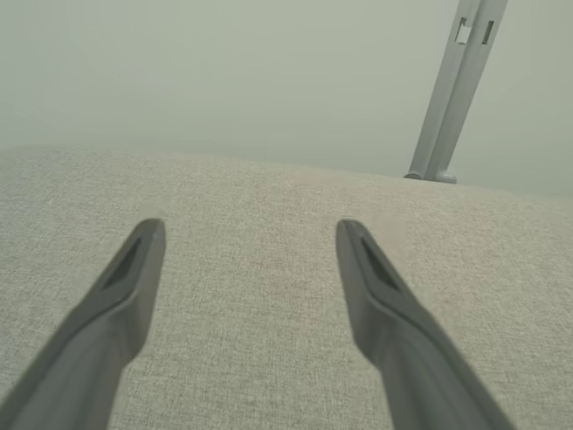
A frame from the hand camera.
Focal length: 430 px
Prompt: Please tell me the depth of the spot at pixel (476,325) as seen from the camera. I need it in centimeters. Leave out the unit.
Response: 26.4

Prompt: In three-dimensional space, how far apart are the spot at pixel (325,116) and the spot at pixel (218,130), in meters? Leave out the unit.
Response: 0.178

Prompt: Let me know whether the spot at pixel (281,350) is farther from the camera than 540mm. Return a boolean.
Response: false

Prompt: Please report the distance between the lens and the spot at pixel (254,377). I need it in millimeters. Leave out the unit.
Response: 210

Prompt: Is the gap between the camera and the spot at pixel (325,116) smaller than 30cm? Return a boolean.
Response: false

